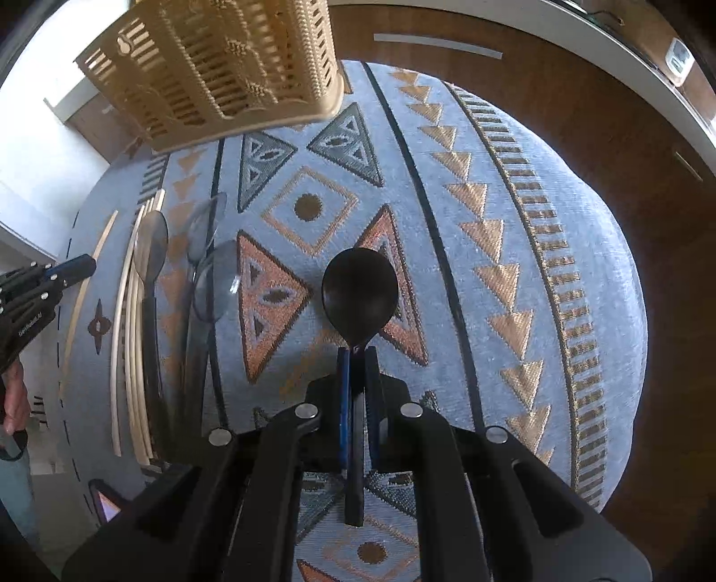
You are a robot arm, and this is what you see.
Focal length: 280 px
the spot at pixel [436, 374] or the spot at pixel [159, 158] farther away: the spot at pixel [159, 158]
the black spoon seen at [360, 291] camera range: 4.9 inches
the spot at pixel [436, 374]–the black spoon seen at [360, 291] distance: 2.2 inches
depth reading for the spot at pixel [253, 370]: 5.2 inches
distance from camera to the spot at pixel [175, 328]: 5.6 inches
